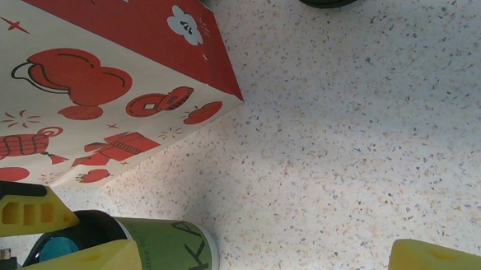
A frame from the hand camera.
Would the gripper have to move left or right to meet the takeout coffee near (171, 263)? Left.
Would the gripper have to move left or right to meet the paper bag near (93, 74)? Left.
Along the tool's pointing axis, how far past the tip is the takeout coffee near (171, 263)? 86 mm.
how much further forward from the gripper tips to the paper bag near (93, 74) 117 mm.
